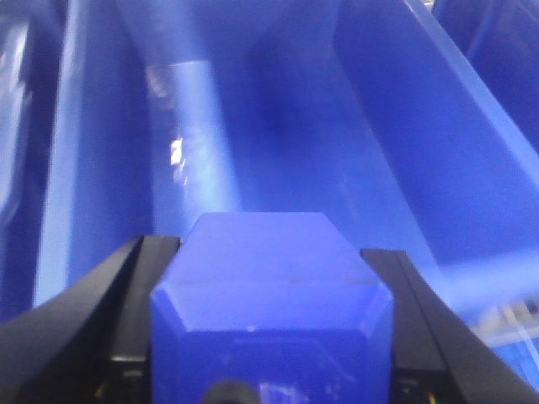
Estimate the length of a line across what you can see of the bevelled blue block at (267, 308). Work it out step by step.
Real size ≈ 4.0 cm
Edge pixels: (152, 308), (391, 308)
Apparent size = 391 − 152 = 239 px
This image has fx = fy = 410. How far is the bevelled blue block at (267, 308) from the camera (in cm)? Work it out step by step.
Distance from the camera = focal length × real size / apparent size = 410 × 4.0 / 239 = 6.9 cm
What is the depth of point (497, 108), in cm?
34.4
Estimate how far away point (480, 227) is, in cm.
36.7
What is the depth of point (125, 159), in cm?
45.6
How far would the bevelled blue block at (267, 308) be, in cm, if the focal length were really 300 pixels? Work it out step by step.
Distance from the camera = focal length × real size / apparent size = 300 × 4.0 / 239 = 5.0 cm
